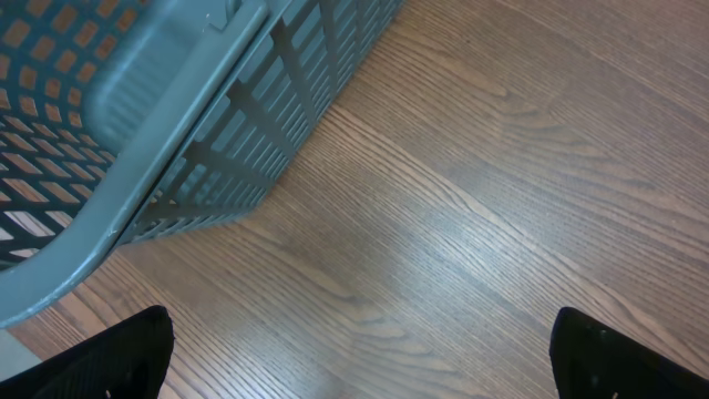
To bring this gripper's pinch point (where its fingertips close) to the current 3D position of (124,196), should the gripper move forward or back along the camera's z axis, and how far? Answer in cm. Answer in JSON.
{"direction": "forward", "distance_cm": 4.2}

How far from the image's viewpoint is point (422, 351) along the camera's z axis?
0.381 metres

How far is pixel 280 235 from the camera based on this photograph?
0.402 m

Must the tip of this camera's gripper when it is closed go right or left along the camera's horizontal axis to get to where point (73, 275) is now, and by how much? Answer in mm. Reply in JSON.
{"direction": "left", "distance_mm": 106}

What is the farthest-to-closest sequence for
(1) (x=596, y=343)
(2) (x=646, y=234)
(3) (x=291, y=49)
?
(2) (x=646, y=234) > (3) (x=291, y=49) > (1) (x=596, y=343)

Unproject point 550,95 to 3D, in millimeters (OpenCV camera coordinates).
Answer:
(217, -117, 400)

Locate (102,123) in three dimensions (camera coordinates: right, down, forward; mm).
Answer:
(-288, -88, 404)

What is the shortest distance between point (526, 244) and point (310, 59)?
0.296 meters

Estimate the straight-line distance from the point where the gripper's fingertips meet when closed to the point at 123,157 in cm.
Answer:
11.1

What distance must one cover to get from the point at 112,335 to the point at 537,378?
16.28 inches

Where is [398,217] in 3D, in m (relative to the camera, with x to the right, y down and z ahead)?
(0.046, 0.019, 0.396)

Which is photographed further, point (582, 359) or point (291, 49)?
point (291, 49)

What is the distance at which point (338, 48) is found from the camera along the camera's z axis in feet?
0.886

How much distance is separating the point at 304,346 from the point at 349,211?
155 mm

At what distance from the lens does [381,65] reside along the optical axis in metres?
0.415

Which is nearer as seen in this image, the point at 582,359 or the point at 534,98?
the point at 582,359

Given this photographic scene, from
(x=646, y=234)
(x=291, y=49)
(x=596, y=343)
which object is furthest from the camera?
(x=646, y=234)

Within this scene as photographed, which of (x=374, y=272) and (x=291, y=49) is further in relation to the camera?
(x=374, y=272)

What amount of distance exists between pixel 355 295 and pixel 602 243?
270mm

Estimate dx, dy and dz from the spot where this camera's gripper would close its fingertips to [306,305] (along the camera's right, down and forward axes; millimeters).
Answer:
(-54, 80, 298)

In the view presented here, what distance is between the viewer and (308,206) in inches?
15.88

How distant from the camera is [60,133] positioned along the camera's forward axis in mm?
357

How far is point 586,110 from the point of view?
39.6cm

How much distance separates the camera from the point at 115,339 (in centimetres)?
7.3

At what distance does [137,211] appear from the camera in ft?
0.467

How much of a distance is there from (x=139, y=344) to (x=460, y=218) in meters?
0.353

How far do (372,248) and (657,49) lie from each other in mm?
388
